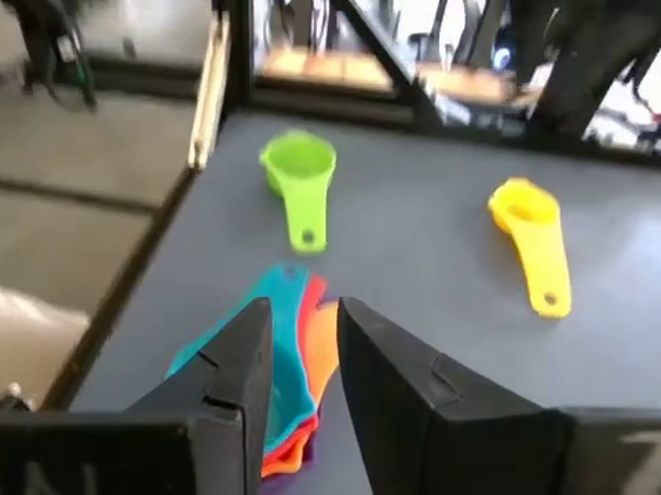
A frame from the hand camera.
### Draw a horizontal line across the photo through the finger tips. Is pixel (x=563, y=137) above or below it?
Above.

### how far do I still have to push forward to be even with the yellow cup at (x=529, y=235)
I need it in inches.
Around 9.7in.

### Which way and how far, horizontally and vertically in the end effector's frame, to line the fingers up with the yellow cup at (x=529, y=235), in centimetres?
19.7cm right, 6.1cm down.

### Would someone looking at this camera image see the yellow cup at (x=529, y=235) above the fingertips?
Yes.

